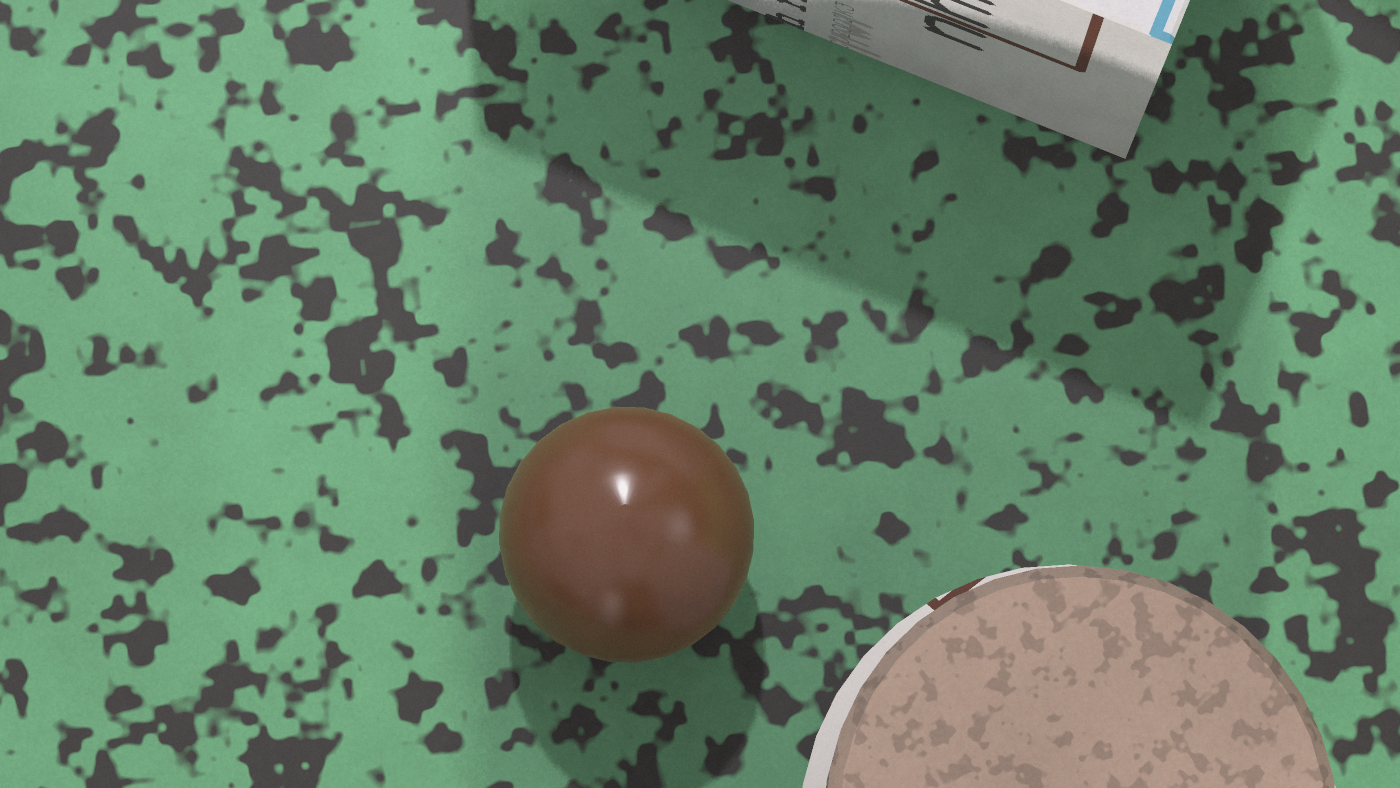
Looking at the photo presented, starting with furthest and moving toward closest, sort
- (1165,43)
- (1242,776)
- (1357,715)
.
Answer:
(1357,715) > (1165,43) > (1242,776)

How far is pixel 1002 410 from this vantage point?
71.8cm

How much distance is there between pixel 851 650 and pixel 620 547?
59 mm

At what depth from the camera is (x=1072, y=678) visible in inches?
23.63

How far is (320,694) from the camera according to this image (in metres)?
0.71

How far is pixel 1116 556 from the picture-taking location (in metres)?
0.71

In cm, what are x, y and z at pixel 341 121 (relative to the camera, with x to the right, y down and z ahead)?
(-6.3, -4.8, 72.8)

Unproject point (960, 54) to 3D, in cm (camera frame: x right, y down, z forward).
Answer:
(4.5, -5.8, 70.8)

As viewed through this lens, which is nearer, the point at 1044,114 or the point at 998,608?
the point at 998,608

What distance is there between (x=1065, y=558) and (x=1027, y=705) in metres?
0.12

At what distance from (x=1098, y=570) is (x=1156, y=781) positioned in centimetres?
3.2

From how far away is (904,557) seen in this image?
71.3cm

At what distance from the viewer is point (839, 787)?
59.7 cm

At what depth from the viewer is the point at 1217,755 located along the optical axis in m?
0.60

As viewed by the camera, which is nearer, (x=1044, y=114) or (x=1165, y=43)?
(x=1165, y=43)

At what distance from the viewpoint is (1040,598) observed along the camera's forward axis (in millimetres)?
603

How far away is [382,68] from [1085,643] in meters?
0.20
